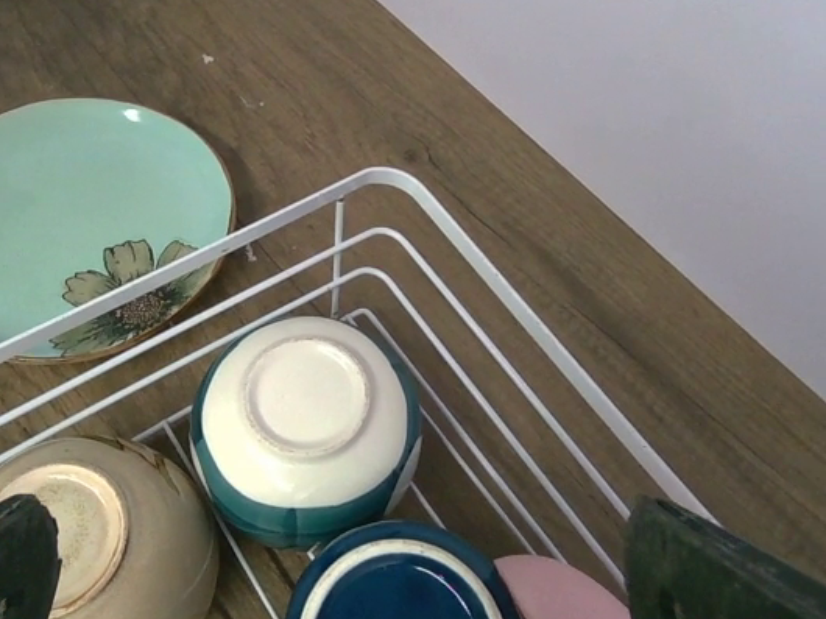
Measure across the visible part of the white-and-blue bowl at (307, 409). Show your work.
Physical size ≈ 10.8 cm
Edges: (199, 475), (414, 382)
Size in pixels = sqrt((414 - 199)^2 + (475 - 382)^2) = 234 px
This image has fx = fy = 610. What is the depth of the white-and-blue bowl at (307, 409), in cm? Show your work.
Distance = focal length * physical size / size in pixels = 610 * 10.8 / 234 = 28.2 cm
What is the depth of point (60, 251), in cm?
37.6
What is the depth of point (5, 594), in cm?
8.1
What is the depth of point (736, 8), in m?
0.311
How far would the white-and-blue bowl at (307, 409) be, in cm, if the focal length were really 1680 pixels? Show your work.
Distance = focal length * physical size / size in pixels = 1680 * 10.8 / 234 = 77.5 cm
